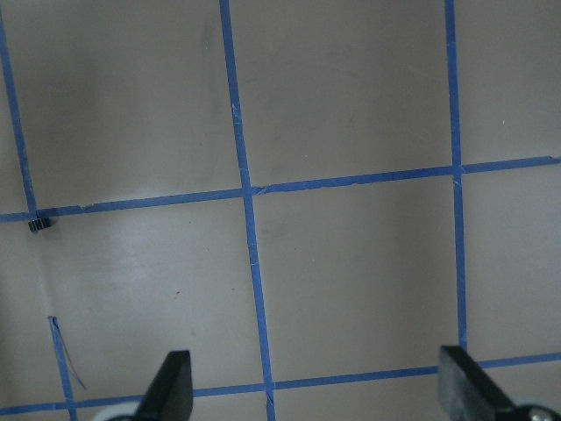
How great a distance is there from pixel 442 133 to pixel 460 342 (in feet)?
0.824

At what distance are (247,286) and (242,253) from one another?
40mm

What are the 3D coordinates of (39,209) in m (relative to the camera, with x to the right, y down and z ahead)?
(-0.279, -0.002, 0.467)

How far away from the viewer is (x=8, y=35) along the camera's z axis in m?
0.438

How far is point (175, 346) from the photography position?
0.493 meters

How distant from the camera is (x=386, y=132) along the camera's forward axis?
1.493ft

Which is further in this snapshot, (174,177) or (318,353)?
(318,353)

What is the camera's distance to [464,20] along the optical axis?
17.19 inches

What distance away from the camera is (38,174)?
0.461 metres

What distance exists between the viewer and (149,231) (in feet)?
1.546

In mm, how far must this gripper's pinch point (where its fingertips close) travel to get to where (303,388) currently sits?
377

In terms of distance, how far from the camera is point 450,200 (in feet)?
1.531

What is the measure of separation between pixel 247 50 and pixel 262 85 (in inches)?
1.57

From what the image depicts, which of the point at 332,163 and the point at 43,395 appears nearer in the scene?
the point at 332,163

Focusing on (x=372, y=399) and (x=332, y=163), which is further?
(x=372, y=399)

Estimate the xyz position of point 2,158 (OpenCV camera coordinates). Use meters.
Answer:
(-0.316, -0.059, 0.458)

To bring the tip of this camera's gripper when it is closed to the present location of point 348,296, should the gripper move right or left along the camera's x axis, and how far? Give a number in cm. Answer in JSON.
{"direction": "right", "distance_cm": 6.7}

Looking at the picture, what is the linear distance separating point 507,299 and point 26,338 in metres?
0.580

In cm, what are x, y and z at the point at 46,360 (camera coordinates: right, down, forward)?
(-28.7, 18.2, 49.5)

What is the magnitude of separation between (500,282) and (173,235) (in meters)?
0.388

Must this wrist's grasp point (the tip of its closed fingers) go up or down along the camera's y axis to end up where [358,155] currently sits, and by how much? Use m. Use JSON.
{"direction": "up", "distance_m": 0.119}

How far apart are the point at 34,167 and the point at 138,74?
0.159 m

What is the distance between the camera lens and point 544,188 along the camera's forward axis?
465 millimetres

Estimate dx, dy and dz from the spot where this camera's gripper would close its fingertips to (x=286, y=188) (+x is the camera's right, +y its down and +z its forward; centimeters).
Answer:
(-0.7, -8.3, 30.4)

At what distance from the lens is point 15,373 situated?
0.498 meters
